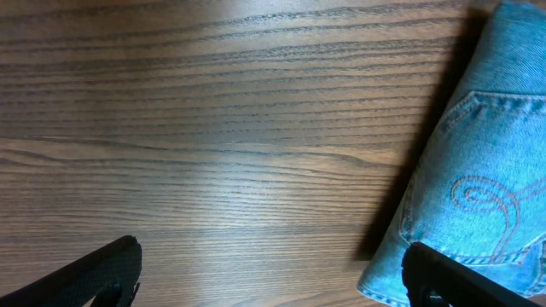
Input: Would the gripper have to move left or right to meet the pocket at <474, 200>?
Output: right
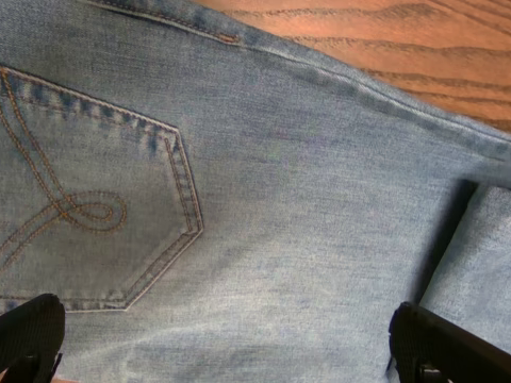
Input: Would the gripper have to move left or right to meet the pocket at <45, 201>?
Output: left
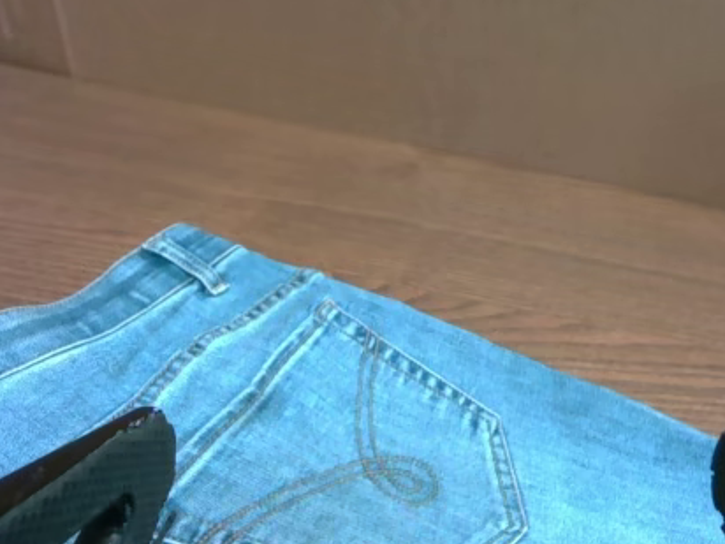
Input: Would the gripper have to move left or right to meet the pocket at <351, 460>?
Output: left
